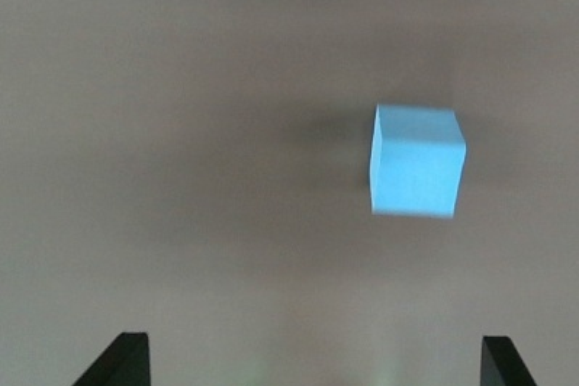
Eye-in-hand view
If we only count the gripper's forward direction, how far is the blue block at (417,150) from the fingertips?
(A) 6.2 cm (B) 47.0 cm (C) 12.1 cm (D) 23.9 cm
(D)
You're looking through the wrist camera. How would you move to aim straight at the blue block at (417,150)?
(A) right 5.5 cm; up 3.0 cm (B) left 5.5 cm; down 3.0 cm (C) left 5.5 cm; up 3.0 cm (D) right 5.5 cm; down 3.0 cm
(A)
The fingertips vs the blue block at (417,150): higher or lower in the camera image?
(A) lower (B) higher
(A)
